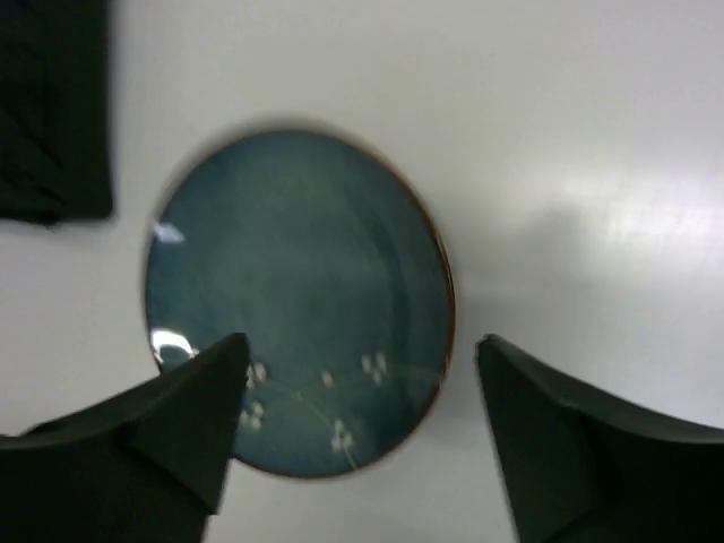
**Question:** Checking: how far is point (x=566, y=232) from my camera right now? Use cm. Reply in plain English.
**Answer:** Seen from the camera, point (x=566, y=232) lies at a depth of 22.7 cm.

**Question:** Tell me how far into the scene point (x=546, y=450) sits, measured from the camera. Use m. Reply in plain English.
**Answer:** The camera is separated from point (x=546, y=450) by 0.091 m.

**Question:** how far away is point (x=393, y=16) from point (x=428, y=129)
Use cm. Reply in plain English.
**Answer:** The vector from point (x=428, y=129) to point (x=393, y=16) has a length of 6.8 cm.

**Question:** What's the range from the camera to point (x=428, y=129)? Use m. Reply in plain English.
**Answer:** Along the camera's viewing axis, point (x=428, y=129) is 0.249 m out.

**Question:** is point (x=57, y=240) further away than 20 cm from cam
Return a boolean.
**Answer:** true

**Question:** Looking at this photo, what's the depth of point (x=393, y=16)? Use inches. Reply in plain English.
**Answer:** The depth of point (x=393, y=16) is 9.9 in.

